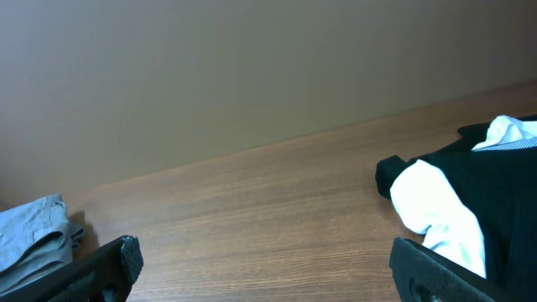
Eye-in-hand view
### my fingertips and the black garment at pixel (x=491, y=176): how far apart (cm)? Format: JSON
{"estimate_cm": 35.0}

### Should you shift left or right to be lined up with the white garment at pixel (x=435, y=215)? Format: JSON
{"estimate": "right"}

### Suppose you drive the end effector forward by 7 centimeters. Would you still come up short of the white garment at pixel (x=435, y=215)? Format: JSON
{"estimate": true}

